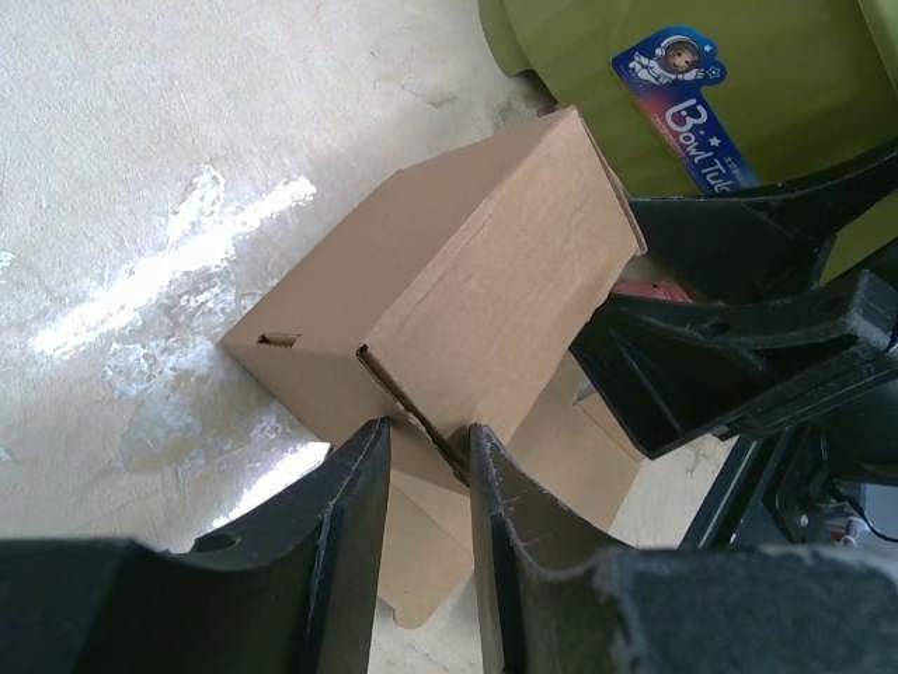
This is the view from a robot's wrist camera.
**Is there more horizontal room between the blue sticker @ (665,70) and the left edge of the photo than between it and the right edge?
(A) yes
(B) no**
A

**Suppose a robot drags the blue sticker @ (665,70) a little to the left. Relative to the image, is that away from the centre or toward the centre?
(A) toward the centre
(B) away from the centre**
A

